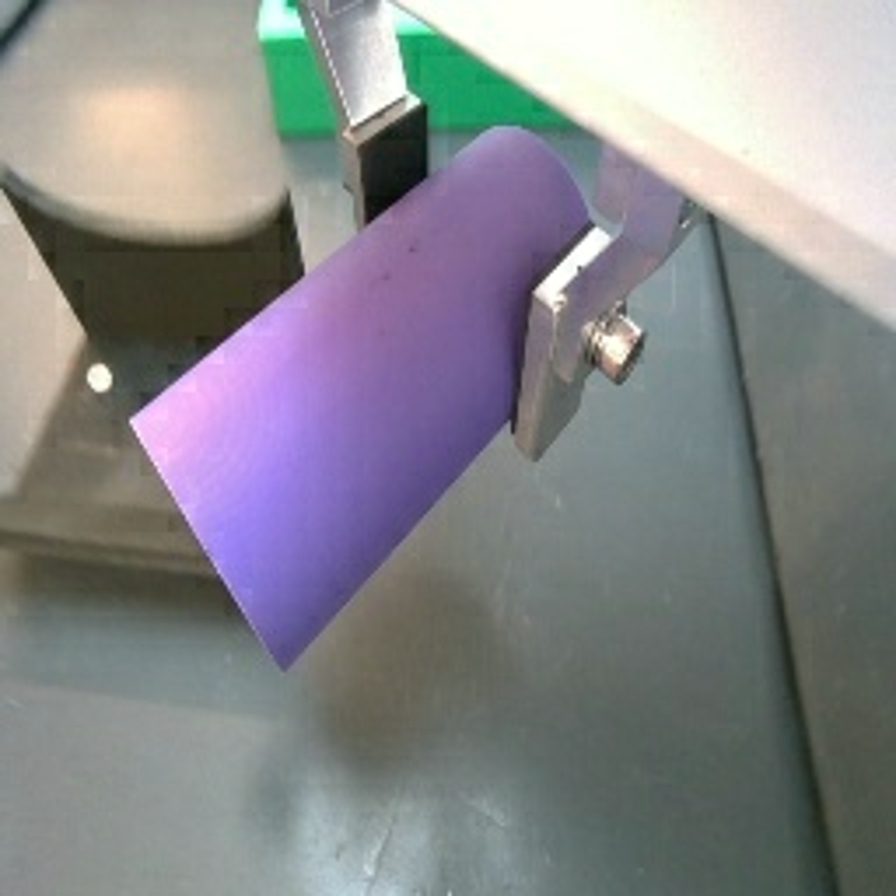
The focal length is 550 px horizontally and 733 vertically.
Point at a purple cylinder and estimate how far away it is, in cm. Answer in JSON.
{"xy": [306, 446], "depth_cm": 9.8}
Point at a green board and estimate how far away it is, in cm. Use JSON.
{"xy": [460, 92], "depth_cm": 33.9}
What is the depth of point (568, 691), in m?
0.21
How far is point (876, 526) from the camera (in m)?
0.20
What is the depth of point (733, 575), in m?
0.23
